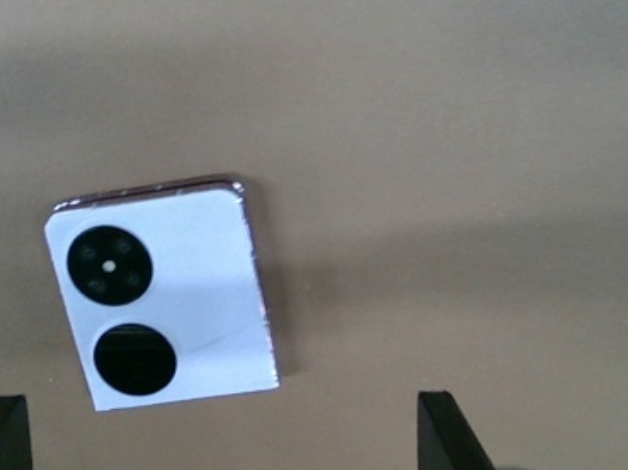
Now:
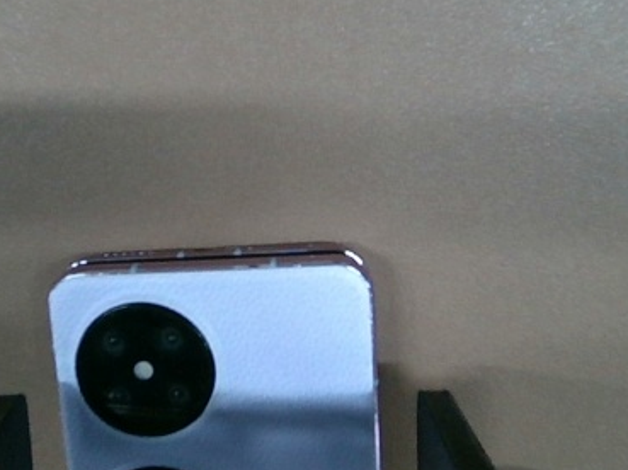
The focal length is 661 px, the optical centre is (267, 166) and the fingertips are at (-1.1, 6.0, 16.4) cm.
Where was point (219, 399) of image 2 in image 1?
[157, 280]
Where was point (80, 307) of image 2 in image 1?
[64, 232]
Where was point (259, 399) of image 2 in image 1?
[182, 277]
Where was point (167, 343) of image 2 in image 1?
[121, 248]
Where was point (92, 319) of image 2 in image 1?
[73, 238]
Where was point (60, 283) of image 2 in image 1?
[50, 219]
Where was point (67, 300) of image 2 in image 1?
[55, 229]
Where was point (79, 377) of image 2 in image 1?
[70, 274]
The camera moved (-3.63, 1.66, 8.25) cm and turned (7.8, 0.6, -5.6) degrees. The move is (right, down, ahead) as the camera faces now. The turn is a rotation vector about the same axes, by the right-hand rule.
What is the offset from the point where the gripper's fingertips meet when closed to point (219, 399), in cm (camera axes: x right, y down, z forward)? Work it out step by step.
Match in image 1: (157, 280)
Lens distortion: small
Corrected for the turn = (157, 280) rotated by (-7.8, -0.6, 5.6) degrees = (131, 363)
Disparity in x = 131 − 219 = -88 px
Pixels from centre = 131 − 267 = -136 px
Depth = (focal length × move right − pixels from centre × move ahead) / disparity = (661 × (-3.63) − (-136) × 8.25) / (-88) = (-2399.43 − (-1122)) / (-88) = -1277.43 / (-88) = 14.5 cm
Right of the camera = (x − centre x) × depth / focal length = (219 − 267) × 14.5 / 661 = -1.1 cm
Down from the camera = (y − centre y) × depth / focal length = (399 − 166) × 14.5 / 661 = 5.1 cm
From the fingertips = (right, down, depth) − fingertips = (-1.1, 5.1, 14.5) − (-1.1, 6.0, 16.4) = (0.0, -0.9, -1.9) cm
Between the fingers? maybe
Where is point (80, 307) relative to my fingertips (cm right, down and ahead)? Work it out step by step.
Match in image 1: (64, 232)
Lens distortion: small
Corrected for the turn = (64, 232) rotated by (-7.8, -0.6, 5.6) degrees = (42, 304)
Disparity in x = 42 − 80 = -38 px
Pixels from centre = 42 − 267 = -225 px
Depth = (focal length × move right − pixels from centre × move ahead) / disparity = (661 × (-3.63) − (-225) × 8.25) / (-38) = (-2399.43 − (-1856.25)) / (-38) = -543.18 / (-38) = 14.3 cm
Right of the camera = (x − centre x) × depth / focal length = (80 − 267) × 14.3 / 661 = -4.0 cm
Down from the camera = (y − centre y) × depth / focal length = (307 − 166) × 14.3 / 661 = 3.1 cm
From the fingertips = (right, down, depth) − fingertips = (-4.0, 3.1, 14.3) − (-1.1, 6.0, 16.4) = (-2.9, -2.9, -2.1) cm
Between the fingers? no
